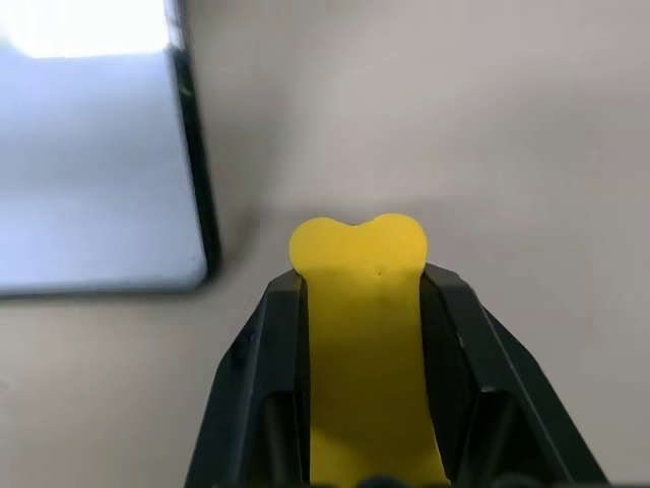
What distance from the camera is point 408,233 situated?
90 millimetres

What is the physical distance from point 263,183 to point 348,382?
65mm

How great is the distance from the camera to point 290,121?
12.2cm

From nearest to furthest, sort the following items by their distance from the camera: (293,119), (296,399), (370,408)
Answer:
(296,399)
(370,408)
(293,119)

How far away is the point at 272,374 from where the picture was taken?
0.06m

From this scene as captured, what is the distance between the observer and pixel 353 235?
90mm

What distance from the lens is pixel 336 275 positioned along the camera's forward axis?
0.09 meters

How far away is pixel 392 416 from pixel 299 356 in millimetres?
31

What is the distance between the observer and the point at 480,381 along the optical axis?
6.1 centimetres

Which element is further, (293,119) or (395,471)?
(293,119)

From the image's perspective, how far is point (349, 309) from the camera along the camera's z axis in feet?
0.28

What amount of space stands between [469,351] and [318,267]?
0.118 ft

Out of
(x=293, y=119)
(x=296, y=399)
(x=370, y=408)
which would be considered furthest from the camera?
(x=293, y=119)

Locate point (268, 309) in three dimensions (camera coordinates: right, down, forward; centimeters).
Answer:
(-1.0, 1.2, 7.4)

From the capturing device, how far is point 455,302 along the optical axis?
0.241ft

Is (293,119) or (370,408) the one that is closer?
(370,408)

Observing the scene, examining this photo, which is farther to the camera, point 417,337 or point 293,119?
point 293,119

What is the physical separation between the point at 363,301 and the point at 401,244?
0.60 inches

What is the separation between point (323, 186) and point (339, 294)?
0.05 meters

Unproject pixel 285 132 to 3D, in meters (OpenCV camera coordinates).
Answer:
(-0.011, -0.034, 0.122)

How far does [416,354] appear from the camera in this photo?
0.276 feet

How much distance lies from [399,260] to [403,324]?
0.01m

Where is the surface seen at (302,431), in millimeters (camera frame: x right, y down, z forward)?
(-3, 30, 64)
